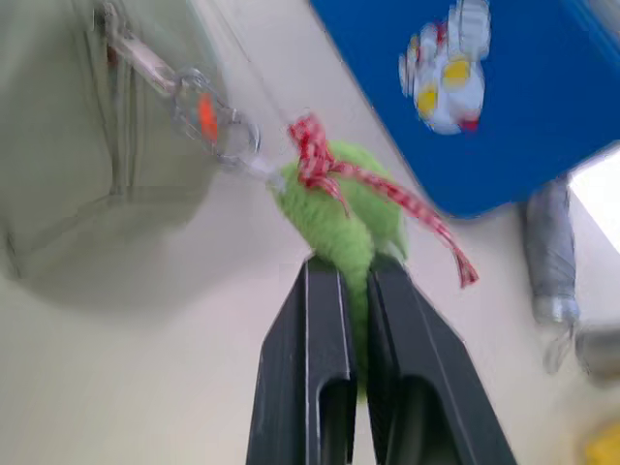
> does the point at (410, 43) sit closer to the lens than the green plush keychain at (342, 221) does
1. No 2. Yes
1. No
